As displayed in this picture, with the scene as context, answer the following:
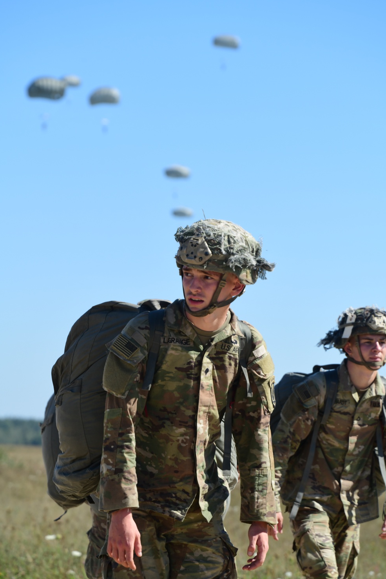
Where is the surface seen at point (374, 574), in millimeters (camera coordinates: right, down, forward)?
(2608, 4105, 23217)

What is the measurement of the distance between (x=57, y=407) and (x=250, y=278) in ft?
5.32

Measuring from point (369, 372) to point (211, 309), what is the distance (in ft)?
19.9

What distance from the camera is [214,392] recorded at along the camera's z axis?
10.2 m

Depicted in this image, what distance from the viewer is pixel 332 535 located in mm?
15632

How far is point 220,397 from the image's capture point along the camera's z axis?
10258 mm

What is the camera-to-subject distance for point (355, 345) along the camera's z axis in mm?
16015

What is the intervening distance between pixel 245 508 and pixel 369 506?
540 centimetres

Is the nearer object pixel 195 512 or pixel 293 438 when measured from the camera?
pixel 195 512

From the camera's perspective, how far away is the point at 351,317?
641 inches

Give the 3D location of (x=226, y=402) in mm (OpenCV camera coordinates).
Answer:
(218, 729, 10406)

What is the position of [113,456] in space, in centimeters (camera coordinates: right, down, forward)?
(-46, 96, 927)

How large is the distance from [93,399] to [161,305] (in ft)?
3.15

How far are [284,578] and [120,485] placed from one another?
39.6 ft

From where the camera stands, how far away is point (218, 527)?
33.7 feet

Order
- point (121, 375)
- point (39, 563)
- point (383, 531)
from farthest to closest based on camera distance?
point (39, 563), point (383, 531), point (121, 375)

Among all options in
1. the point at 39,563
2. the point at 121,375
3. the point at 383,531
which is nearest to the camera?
the point at 121,375

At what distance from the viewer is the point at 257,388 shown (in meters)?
10.3

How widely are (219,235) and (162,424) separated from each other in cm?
123

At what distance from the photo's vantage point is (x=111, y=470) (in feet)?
30.3

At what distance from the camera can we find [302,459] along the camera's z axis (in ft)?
52.0
